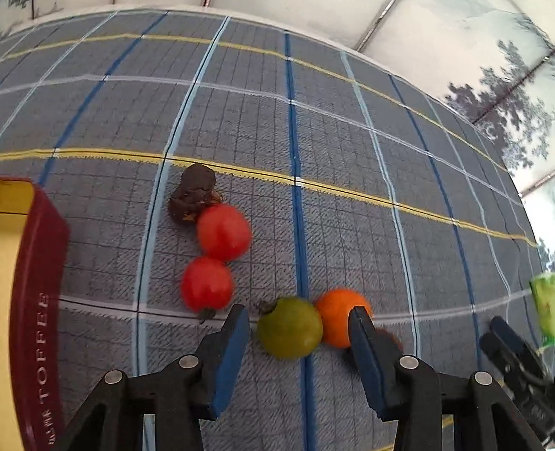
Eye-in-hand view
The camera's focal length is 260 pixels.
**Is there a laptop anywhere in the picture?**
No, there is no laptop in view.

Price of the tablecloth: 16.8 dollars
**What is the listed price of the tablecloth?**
16.8 dollars

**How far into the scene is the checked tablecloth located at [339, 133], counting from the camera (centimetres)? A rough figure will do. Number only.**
26

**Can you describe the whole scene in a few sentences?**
A dark gripper reaches in over a grey cloth with blue, white and yellow lines, where a small cluster of round, fruit-like items in red, green, orange and dark brown is lying. A dark red box with a yellowish inside stands at the left edge. Another dark, jointed object and something yellow-green are partly visible at the right edge.

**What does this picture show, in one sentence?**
It shows a gripper's two dark fingers near a group of small, colourful, fruit-like objects on a checked cloth.

